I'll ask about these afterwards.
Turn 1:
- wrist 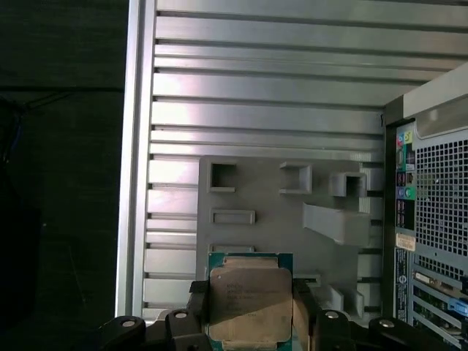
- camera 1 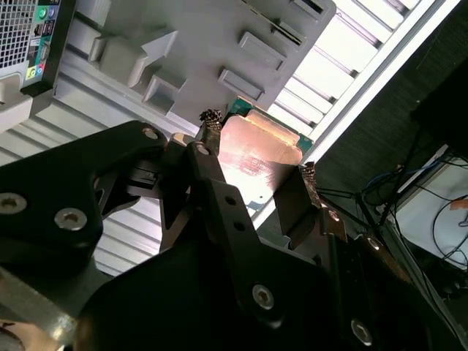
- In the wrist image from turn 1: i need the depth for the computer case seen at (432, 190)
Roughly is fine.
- 317 mm.
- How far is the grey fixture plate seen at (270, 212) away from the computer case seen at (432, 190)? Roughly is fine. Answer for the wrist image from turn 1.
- 186 mm.
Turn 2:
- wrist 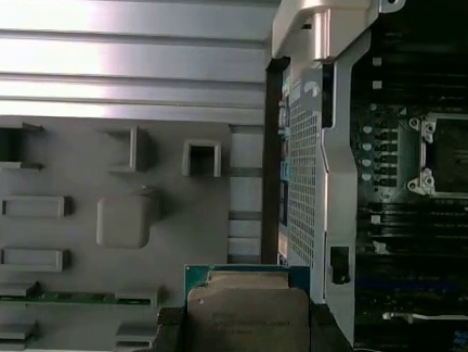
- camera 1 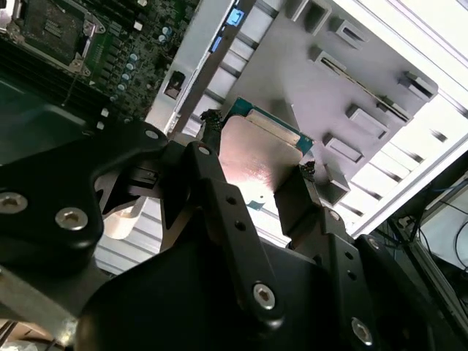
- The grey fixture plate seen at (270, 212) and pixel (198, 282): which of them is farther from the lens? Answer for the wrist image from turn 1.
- The grey fixture plate seen at (270, 212).
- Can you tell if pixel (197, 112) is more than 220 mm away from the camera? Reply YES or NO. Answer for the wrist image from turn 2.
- YES.
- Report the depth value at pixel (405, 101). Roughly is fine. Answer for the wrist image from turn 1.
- 346 mm.
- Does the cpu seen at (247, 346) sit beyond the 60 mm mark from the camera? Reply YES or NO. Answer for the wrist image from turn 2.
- YES.
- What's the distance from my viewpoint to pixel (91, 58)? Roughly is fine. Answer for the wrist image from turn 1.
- 1239 mm.
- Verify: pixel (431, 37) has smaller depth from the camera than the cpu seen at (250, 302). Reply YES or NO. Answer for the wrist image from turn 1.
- NO.
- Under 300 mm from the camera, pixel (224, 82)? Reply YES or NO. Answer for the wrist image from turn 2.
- NO.
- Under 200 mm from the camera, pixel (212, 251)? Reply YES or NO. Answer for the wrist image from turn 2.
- NO.
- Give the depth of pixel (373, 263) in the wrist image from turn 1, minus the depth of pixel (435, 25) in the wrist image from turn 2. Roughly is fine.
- 90 mm.
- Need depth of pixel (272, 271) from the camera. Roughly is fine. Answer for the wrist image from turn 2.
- 173 mm.
